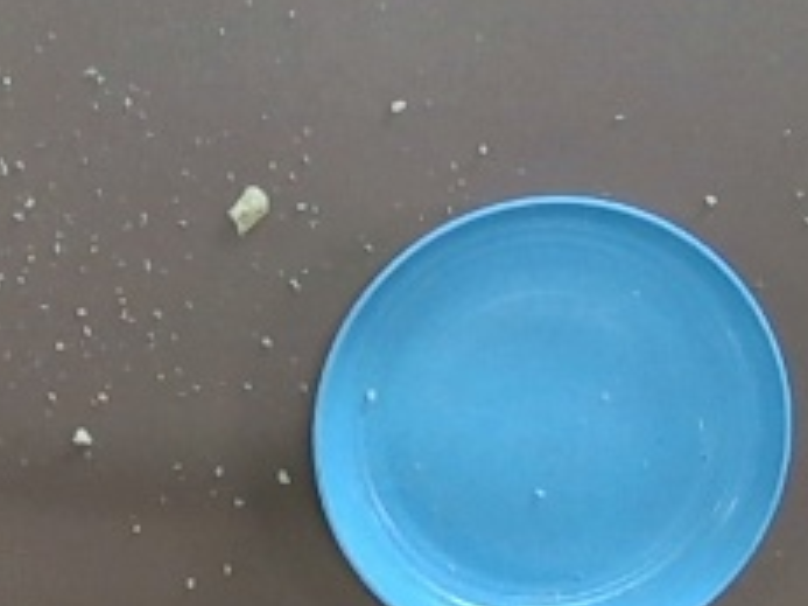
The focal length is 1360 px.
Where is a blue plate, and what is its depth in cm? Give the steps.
Pixel: (554, 404)
Endpoints: (316, 430), (788, 430)
Size in the image = 788 − 316 = 472 px
True size ≈ 19.5 cm
Distance = focal length × true size ÷ size in the image = 1360 × 19.5 ÷ 472 = 56.2 cm
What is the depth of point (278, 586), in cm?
60.0
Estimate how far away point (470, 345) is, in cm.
57.3
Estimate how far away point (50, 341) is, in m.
0.584
